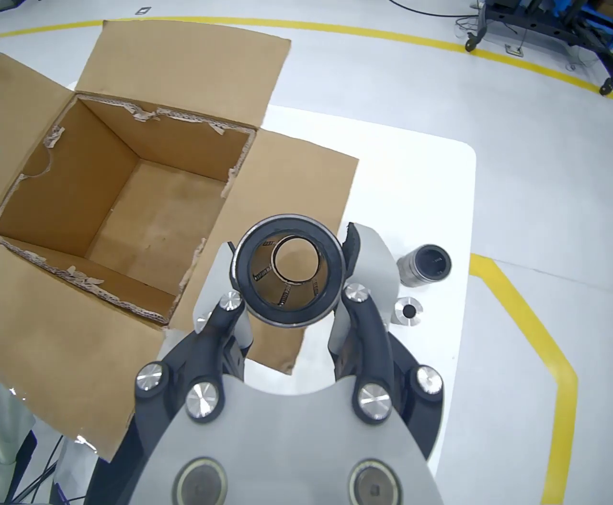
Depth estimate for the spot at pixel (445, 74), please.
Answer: 50.5 in
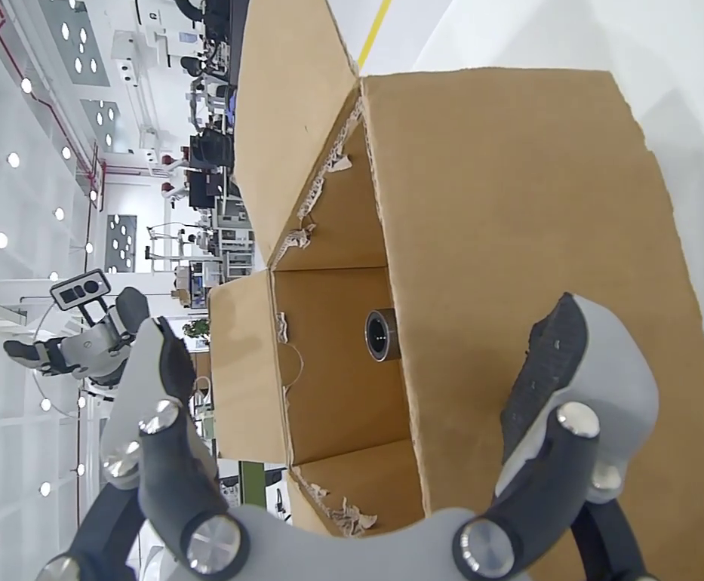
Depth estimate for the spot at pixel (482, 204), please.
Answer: 5.5 in
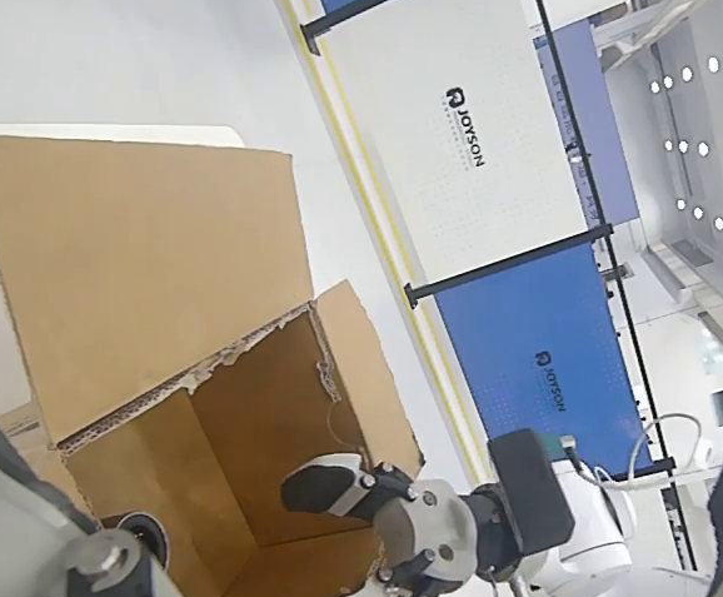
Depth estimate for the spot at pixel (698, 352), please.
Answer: 260.0 in
